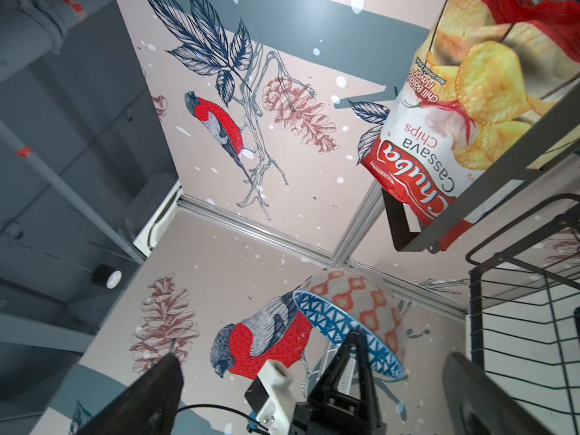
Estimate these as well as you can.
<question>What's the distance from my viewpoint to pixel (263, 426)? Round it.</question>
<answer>12 in.</answer>
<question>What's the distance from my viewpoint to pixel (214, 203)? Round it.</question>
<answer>34 in.</answer>
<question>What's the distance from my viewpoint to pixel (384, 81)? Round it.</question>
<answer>15 in.</answer>
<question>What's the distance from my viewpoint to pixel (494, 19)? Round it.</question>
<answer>8 in.</answer>
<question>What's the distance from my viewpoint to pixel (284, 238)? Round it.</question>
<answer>33 in.</answer>
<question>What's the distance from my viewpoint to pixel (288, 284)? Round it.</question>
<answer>32 in.</answer>
